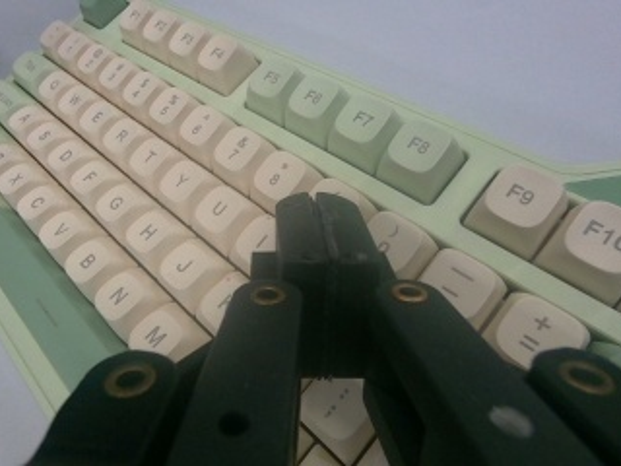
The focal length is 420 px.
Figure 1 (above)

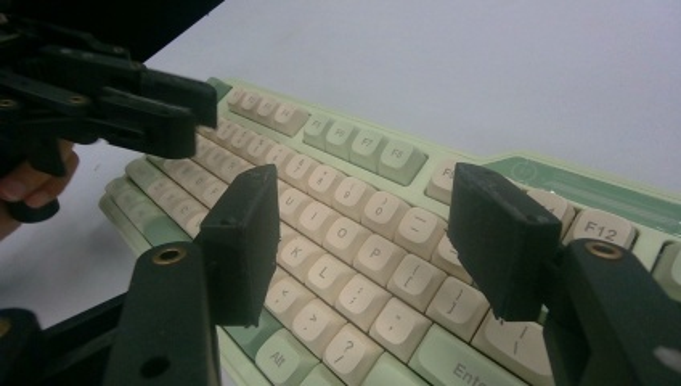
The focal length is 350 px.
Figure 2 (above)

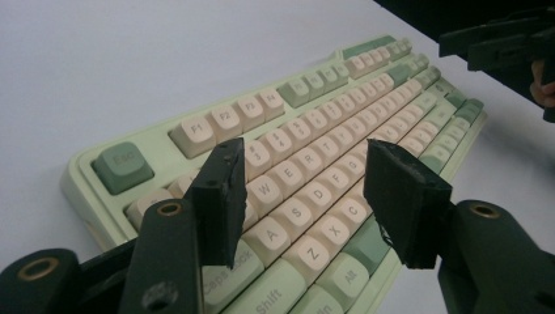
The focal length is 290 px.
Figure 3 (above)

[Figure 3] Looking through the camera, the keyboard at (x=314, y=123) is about 184 mm away.
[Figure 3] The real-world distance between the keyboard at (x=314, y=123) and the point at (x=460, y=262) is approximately 128 mm.
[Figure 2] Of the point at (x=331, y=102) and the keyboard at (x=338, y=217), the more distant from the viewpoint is the point at (x=331, y=102).
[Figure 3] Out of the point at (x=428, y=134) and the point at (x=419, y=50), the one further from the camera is the point at (x=419, y=50).
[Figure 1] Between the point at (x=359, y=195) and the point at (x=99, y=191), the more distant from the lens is the point at (x=99, y=191).
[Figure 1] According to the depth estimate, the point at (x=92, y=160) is 149 mm from the camera.
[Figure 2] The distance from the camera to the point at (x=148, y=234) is 208 mm.
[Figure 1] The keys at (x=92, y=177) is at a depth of 143 mm.
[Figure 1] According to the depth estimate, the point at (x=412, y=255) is 104 mm from the camera.
